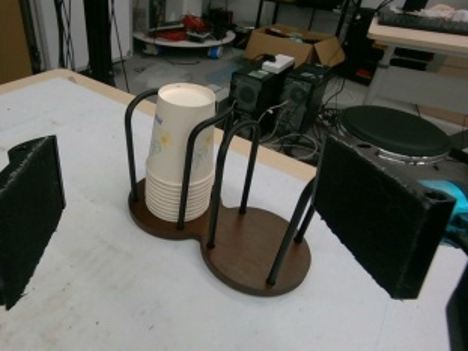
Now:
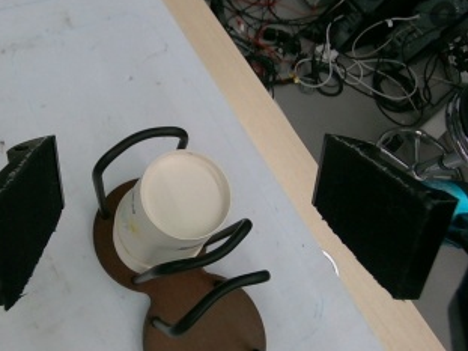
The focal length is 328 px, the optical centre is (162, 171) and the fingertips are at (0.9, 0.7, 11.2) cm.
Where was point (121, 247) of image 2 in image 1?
[157, 209]
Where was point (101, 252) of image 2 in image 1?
[144, 224]
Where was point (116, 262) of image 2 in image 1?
[159, 223]
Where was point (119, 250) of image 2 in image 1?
[157, 213]
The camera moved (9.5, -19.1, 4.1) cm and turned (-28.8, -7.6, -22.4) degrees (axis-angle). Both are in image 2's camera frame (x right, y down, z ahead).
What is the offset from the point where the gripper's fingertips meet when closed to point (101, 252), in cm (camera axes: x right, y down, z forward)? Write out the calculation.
Match in image 1: (144, 224)
Lens distortion: small
With the camera's turn undone = (144, 224) rotated by (28.8, 7.6, 22.4) degrees = (201, 56)
Shift in y = 56 - 252 = -196 px
Pixels from centre = 56 - 171 = -115 px
Depth = (focal length * move down - pixels from centre * move ahead) / shift = (328 * (-19.1) - (-115) * 4.1) / (-196) = (-6264.8 - (-471.5)) / (-196) = -5793.3 / (-196) = 29.6 cm
Right of the camera = (x - centre x) * depth / focal length = (101 - 162) * 29.6 / 328 = -5.5 cm
Down from the camera = (y - centre y) * depth / focal length = (252 - 171) * 29.6 / 328 = 7.3 cm
From the fingertips = (right, down, depth) - fingertips = (-5.5, 7.3, 29.6) - (0.9, 0.7, 11.2) = (-6.4, 6.6, 18.4) cm
Between the fingers? no
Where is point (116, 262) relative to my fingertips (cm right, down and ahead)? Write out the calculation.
Match in image 1: (159, 223)
Lens distortion: small
With the camera's turn undone = (159, 223) rotated by (28.8, 7.6, 22.4) degrees = (216, 61)
Shift in y = 61 - 262 = -201 px
Pixels from centre = 61 - 171 = -110 px
Depth = (focal length * move down - pixels from centre * move ahead) / shift = (328 * (-19.1) - (-110) * 4.1) / (-201) = (-6264.8 - (-451)) / (-201) = -5813.8 / (-201) = 28.9 cm
Right of the camera = (x - centre x) * depth / focal length = (116 - 162) * 28.9 / 328 = -4.1 cm
Down from the camera = (y - centre y) * depth / focal length = (262 - 171) * 28.9 / 328 = 8.0 cm
From the fingertips = (right, down, depth) - fingertips = (-4.1, 8.0, 28.9) - (0.9, 0.7, 11.2) = (-5.0, 7.3, 17.7) cm
Between the fingers? no
